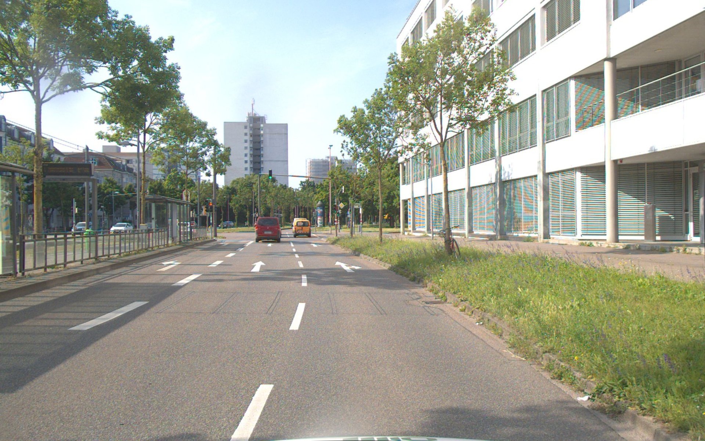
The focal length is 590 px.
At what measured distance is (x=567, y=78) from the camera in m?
24.5

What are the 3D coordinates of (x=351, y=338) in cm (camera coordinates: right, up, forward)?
(-9, -155, 795)

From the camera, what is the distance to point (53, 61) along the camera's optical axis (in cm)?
1613

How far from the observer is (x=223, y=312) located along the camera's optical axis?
33.7 feet

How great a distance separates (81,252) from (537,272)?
13.5m

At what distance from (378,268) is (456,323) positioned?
10.9m

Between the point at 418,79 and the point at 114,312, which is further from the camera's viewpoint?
the point at 418,79

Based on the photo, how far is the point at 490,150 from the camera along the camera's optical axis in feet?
110

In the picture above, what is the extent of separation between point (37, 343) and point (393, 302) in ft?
20.7

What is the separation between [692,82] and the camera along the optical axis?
2176cm

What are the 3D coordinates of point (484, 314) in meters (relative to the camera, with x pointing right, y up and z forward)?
(2.05, -1.51, 9.65)

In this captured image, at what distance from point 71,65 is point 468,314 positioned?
513 inches

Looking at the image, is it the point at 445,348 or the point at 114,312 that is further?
the point at 114,312

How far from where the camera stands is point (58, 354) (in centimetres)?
681

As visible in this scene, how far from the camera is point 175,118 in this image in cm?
2816

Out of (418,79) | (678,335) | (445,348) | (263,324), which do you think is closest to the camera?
(678,335)

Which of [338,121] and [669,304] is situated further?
[338,121]

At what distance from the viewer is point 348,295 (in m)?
12.9

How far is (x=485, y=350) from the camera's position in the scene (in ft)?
24.3

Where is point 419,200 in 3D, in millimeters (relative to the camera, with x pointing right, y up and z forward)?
(5372, 1391, 51682)

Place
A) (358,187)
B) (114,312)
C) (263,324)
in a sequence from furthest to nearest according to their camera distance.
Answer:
(358,187)
(114,312)
(263,324)

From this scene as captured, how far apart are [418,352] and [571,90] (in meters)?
19.7

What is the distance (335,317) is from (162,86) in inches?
473
